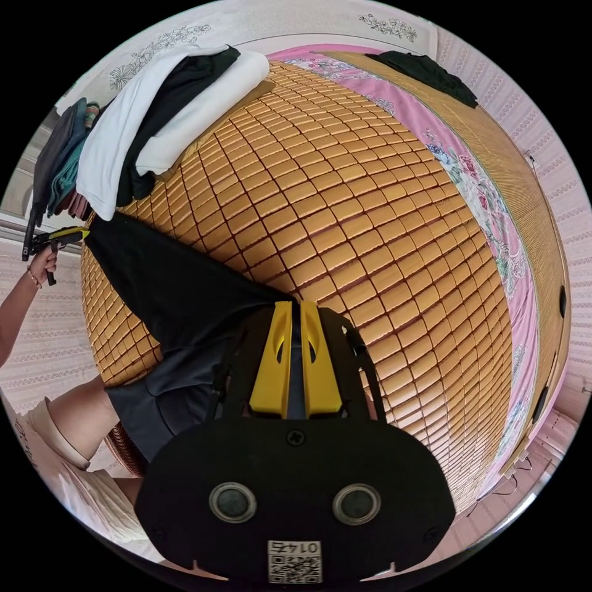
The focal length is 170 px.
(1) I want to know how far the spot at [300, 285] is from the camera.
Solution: I'd estimate 19.7 cm.
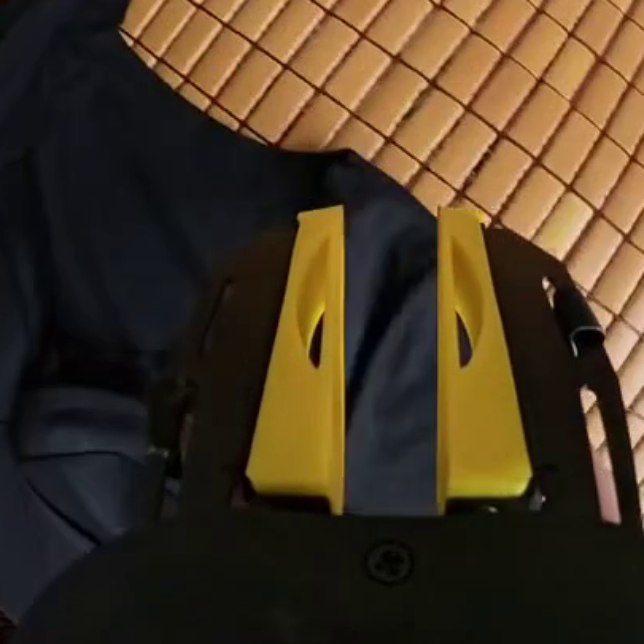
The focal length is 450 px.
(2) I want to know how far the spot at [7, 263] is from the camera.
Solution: I'd estimate 26.5 cm.
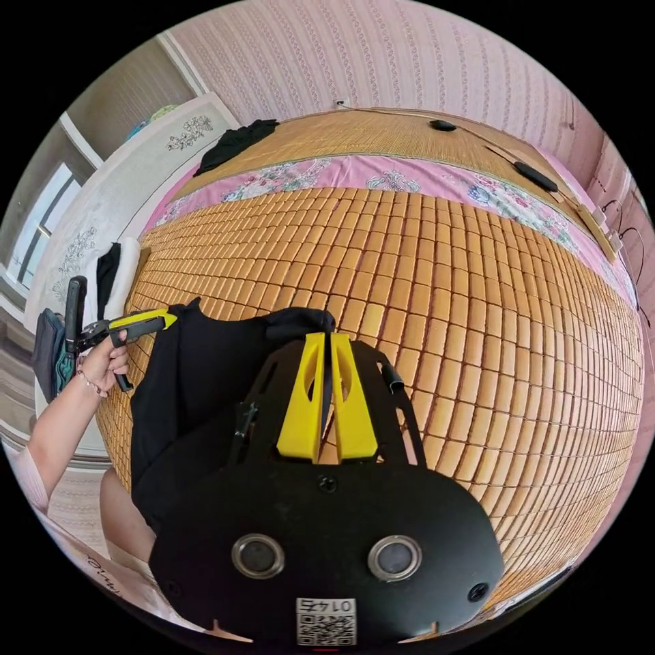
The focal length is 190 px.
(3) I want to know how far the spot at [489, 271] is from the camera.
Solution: I'd estimate 19.9 cm.
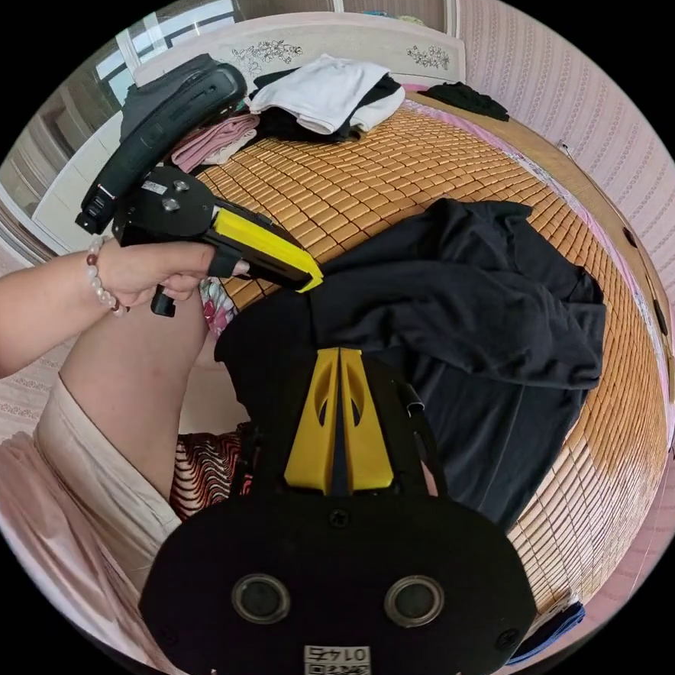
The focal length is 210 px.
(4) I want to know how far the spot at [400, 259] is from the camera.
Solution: I'd estimate 25.8 cm.
